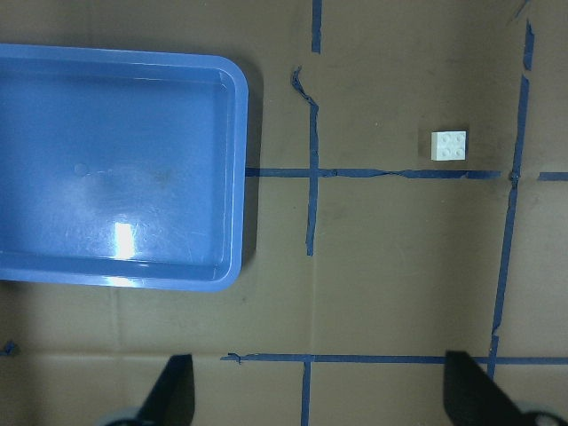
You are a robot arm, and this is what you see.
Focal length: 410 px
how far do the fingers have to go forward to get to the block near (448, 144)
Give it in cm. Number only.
30.8
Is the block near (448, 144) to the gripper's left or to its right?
right
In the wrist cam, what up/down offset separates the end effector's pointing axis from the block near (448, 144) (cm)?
10.7 up
